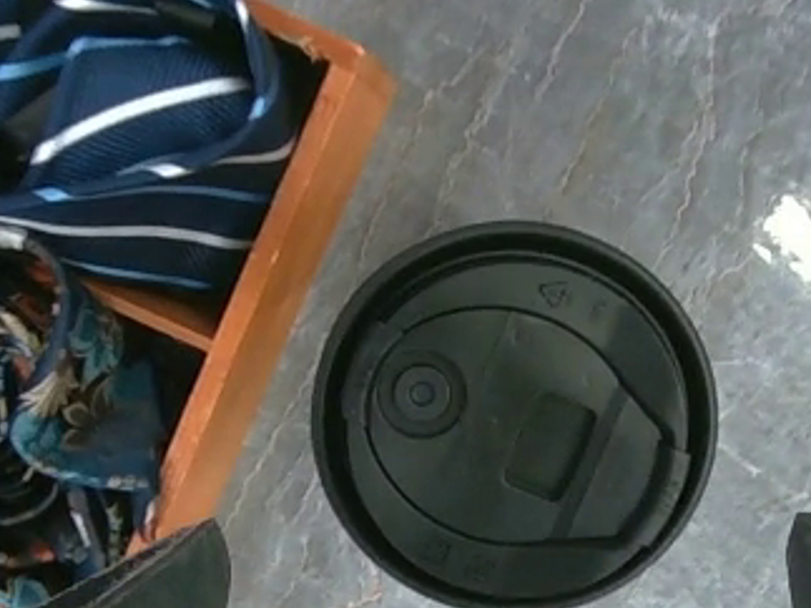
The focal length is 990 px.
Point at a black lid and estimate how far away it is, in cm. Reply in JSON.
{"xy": [515, 385], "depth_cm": 20.4}
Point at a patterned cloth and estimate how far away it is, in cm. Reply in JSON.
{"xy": [96, 109], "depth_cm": 23.3}
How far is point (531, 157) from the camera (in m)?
0.301
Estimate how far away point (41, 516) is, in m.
0.269
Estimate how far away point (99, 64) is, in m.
0.234
